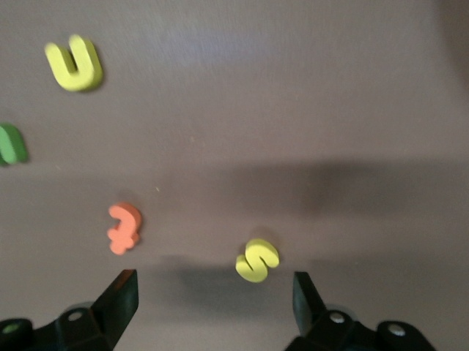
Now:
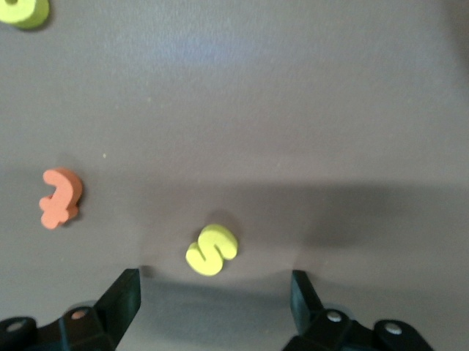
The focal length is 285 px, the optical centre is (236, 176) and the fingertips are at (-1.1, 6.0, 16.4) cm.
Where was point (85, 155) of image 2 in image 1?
[141, 190]
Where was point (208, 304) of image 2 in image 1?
[257, 306]
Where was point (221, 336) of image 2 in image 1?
[269, 330]
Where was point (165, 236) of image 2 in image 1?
[215, 251]
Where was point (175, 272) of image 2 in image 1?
[228, 281]
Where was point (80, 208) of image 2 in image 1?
[141, 235]
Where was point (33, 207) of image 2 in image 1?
[102, 237]
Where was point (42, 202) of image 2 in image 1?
[110, 233]
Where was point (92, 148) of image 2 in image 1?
[147, 183]
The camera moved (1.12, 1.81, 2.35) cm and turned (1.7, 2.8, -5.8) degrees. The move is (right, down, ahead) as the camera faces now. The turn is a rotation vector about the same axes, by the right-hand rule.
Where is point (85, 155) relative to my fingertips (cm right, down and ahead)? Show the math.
Match in image 1: (141, 190)
Lens distortion: small
Corrected for the turn = (141, 190) rotated by (-1.7, -2.8, 5.8) degrees = (124, 188)
Parallax in x = 124 − 85 = 39 px
Pixels from centre = 124 − 236 = -112 px
Depth = (focal length × move right − pixels from centre × move ahead) / parallax = (285 × 1.12 − (-112) × 2.35) / 39 = (319.2 − (-263.2)) / 39 = 582.4 / 39 = 14.9 cm
Right of the camera = (x − centre x) × depth / focal length = (85 − 236) × 14.9 / 285 = -7.9 cm
Down from the camera = (y − centre y) × depth / focal length = (155 − 176) × 14.9 / 285 = -1.1 cm
Offset = (right, down, depth) − fingertips = (-7.9, -1.1, 14.9) − (-1.1, 6.0, 16.4) = (-6.8, -7.1, -1.5) cm
Would closing now pinch that exact spot? no
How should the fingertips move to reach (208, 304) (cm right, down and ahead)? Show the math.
Match in image 1: (257, 306)
Lens distortion: small
Corrected for the turn = (257, 306) rotated by (-1.7, -2.8, 5.8) degrees = (229, 317)
Parallax in x = 229 − 208 = 21 px
Pixels from centre = 229 − 236 = -7 px
Depth = (focal length × move right − pixels from centre × move ahead) / parallax = (285 × 1.12 − (-7) × 2.35) / 21 = (319.2 − (-16.45)) / 21 = 335.65 / 21 = 16.0 cm
Right of the camera = (x − centre x) × depth / focal length = (208 − 236) × 16.0 / 285 = -1.6 cm
Down from the camera = (y − centre y) × depth / focal length = (304 − 176) × 16.0 / 285 = 7.2 cm
Offset = (right, down, depth) − fingertips = (-1.6, 7.2, 16.0) − (-1.1, 6.0, 16.4) = (-0.5, 1.2, -0.4) cm
Would closing now pinch that exact spot? maybe
